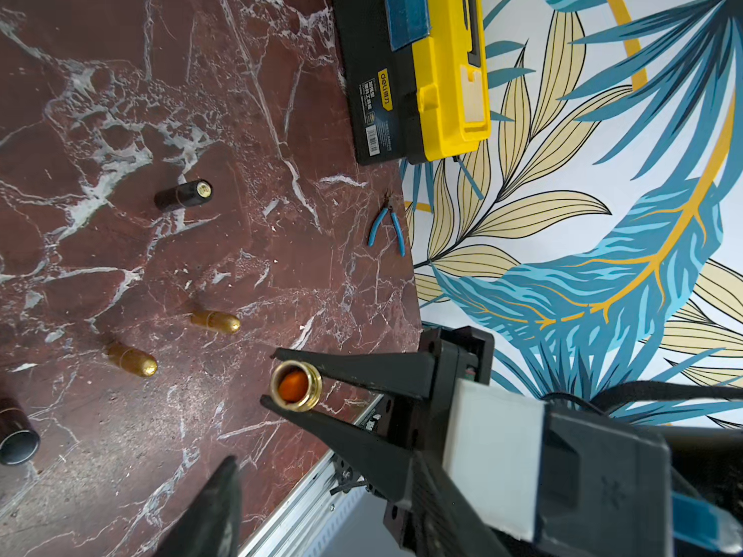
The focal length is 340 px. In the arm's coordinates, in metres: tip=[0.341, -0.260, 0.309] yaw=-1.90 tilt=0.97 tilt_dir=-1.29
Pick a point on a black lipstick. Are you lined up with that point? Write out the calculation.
Black lipstick: pixel (183, 194)
Where the gripper would land if lowered vertically: (61, 347)
Offset right in the image: about 0.072 m
Offset up in the image: about 0.124 m
Image right, in the arm's axes = (cos(yaw), sin(yaw)) = (cos(-1.90), sin(-1.90)) = (-0.323, -0.946)
Image up, in the arm's axes = (-sin(yaw), cos(yaw)) = (0.946, -0.323)
Move = offset right * image right + offset up * image up = 0.072 * (-0.323, -0.946) + 0.124 * (0.946, -0.323) = (0.094, -0.108) m
Target = tip + move = (0.341, -0.260) + (0.094, -0.108) = (0.435, -0.368) m
Distance to move = sqrt(0.094^2 + (-0.108)^2) = 0.143 m
Lined up (within 0.02 m)? 0.143 >= 0.02, so no
